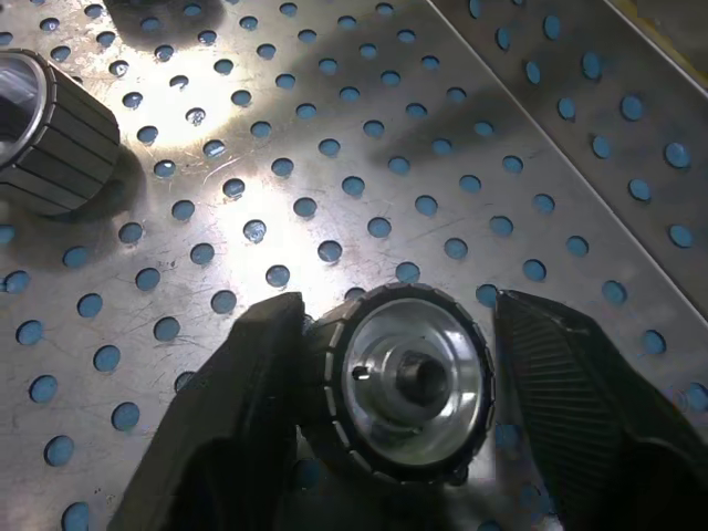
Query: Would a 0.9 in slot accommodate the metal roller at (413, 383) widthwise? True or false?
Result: false
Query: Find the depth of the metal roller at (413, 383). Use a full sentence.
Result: Relative to the camera, the metal roller at (413, 383) sits at a depth of 7.9 cm.
